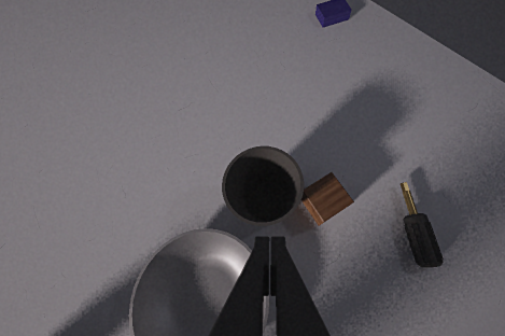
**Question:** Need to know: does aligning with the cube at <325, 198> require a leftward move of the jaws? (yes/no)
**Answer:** no

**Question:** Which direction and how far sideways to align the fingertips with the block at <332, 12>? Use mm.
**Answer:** 98 mm to the right

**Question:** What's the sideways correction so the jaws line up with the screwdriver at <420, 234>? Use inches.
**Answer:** 6.2 in to the right

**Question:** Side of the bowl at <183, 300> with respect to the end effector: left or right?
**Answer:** left

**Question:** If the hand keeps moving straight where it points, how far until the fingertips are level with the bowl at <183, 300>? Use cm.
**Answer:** 10.6 cm

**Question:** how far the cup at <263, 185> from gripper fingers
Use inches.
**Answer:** 7.1 in

